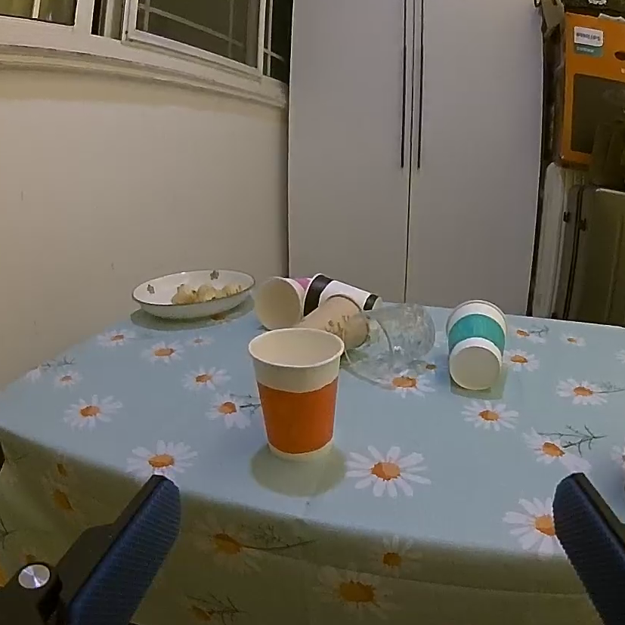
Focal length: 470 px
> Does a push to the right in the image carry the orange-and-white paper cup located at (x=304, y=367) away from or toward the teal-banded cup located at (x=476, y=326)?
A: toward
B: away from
A: toward
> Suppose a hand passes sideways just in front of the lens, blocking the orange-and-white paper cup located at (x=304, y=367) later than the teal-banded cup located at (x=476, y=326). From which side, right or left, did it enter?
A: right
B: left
A: right
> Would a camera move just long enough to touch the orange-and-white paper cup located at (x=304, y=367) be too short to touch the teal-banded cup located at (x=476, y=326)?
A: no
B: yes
B: yes
